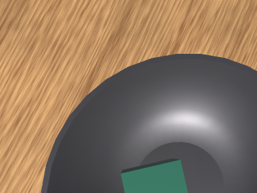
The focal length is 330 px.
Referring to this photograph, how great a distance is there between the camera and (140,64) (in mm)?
186

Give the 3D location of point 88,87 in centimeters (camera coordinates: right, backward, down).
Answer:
(-2.8, -24.3, -0.6)

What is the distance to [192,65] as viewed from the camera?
0.194 m

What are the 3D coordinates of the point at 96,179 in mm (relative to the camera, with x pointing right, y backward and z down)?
(-21, -216, 54)

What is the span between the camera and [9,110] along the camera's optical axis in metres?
0.241

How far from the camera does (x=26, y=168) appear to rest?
23.4 cm

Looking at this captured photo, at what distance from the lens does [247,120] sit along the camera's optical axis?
0.215 m

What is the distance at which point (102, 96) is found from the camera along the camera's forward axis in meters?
0.192

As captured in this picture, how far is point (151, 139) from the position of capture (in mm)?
231

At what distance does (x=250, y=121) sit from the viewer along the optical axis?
21.4 centimetres

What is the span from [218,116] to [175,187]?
0.062 metres

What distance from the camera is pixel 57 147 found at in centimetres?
17.9

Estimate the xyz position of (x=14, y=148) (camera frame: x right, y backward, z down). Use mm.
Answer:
(-79, -237, 36)
